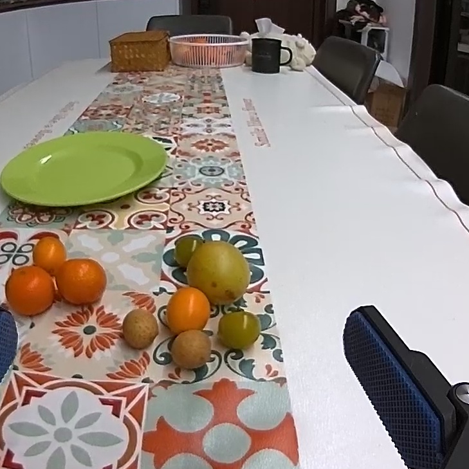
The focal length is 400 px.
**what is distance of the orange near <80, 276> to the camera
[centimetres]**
About 29.3 cm.

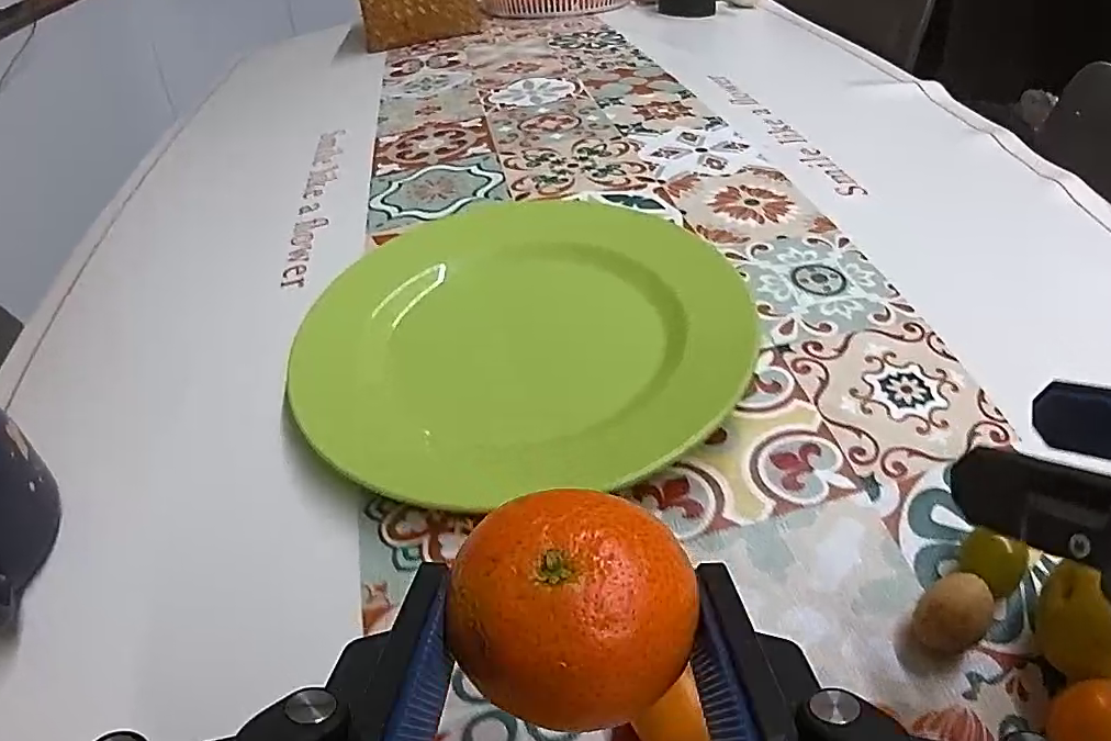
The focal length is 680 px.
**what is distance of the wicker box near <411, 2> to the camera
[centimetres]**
About 75.8 cm.

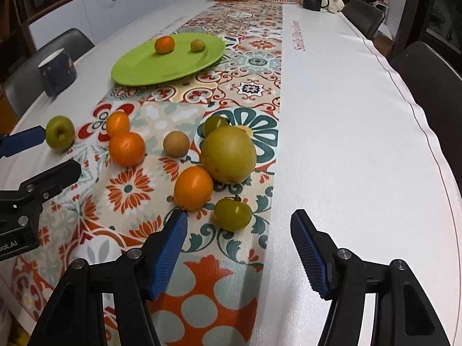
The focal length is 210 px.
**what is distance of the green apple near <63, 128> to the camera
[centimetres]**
About 20.1 cm.

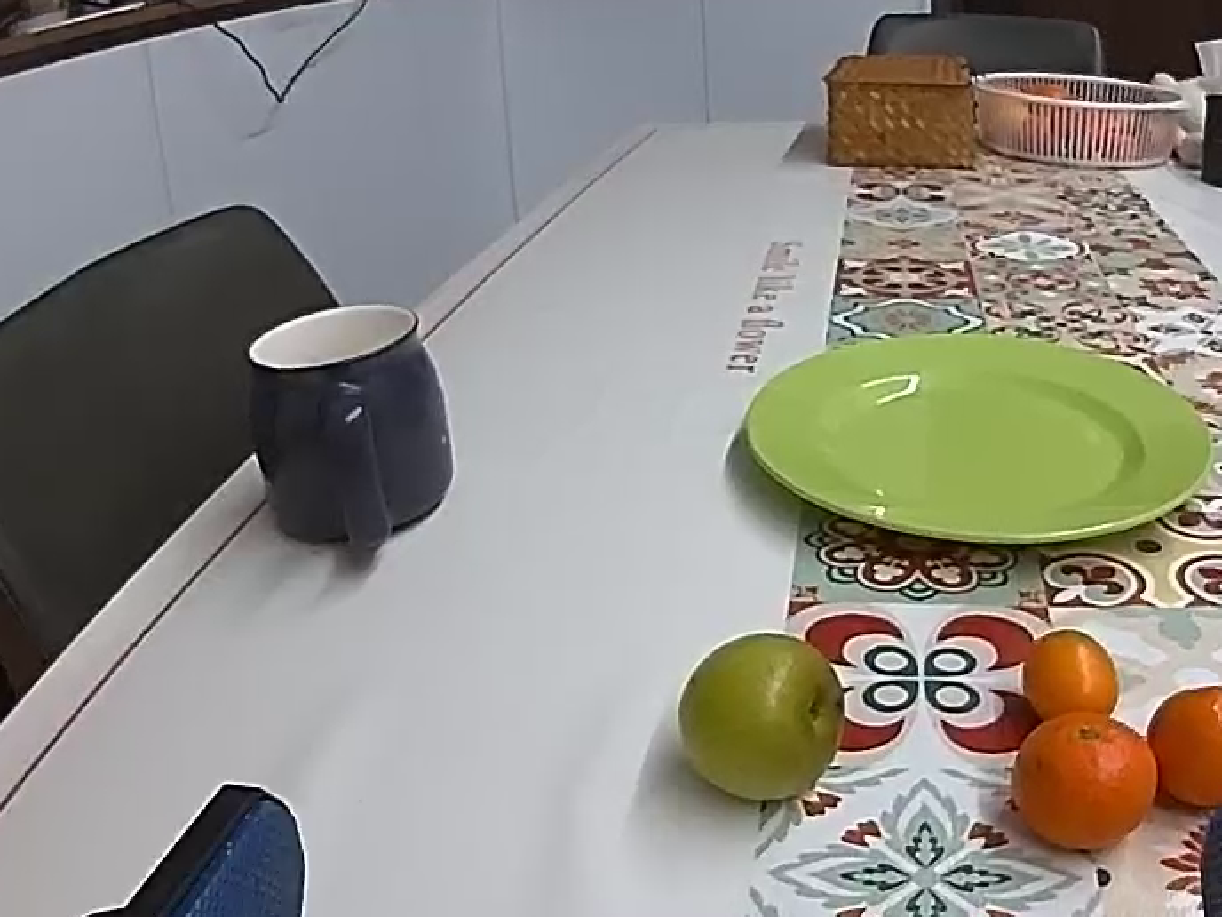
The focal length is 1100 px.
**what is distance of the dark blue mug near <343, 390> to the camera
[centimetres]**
About 43.0 cm.

